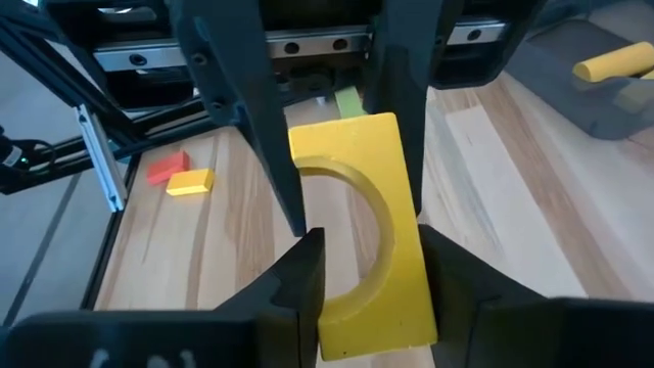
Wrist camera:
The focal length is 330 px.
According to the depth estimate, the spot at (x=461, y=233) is 31.3 centimeters from the camera.
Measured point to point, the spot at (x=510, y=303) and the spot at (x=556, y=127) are 36.2 centimeters apart.
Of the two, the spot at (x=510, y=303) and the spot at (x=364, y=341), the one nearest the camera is the spot at (x=510, y=303).
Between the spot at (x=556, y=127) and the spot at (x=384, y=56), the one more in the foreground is the spot at (x=384, y=56).
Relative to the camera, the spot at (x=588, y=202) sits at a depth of 29.4 centimeters.
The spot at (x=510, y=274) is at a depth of 28.1 centimeters.
